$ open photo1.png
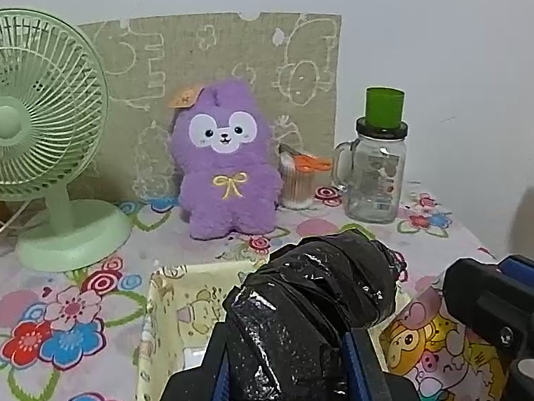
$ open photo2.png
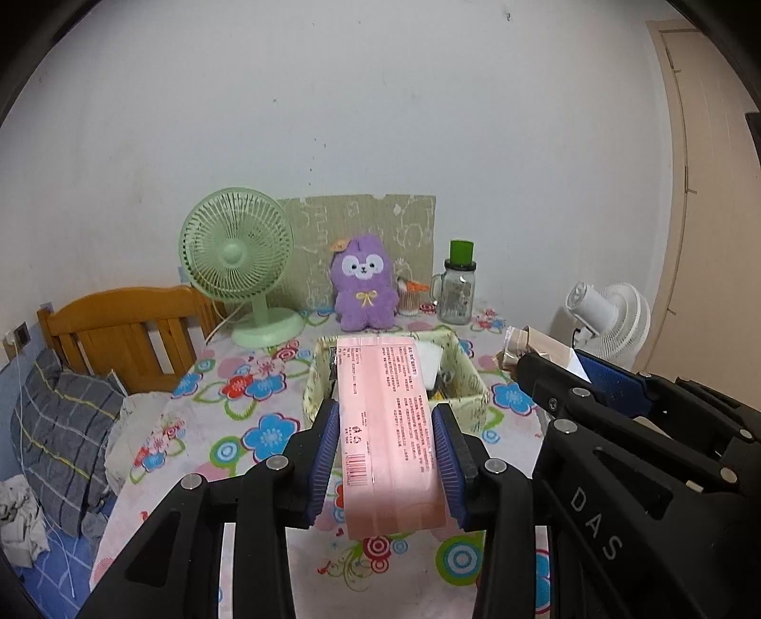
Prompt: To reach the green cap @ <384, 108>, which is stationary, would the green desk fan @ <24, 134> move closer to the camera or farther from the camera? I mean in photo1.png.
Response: farther

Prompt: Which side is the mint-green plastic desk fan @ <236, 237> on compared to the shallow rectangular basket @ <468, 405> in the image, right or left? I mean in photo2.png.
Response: left

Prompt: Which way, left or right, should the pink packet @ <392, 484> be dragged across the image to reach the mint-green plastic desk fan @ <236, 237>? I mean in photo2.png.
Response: left

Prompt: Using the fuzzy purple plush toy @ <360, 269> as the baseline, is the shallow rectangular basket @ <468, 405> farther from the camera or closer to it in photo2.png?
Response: closer

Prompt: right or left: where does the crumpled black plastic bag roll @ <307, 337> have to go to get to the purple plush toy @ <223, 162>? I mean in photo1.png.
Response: left

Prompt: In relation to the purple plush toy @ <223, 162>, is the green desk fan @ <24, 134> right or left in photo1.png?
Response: left

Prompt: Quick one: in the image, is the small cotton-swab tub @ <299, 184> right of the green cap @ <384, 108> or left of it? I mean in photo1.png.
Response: left

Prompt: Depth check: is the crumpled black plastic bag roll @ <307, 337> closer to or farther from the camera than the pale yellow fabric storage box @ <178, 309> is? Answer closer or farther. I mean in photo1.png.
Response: closer

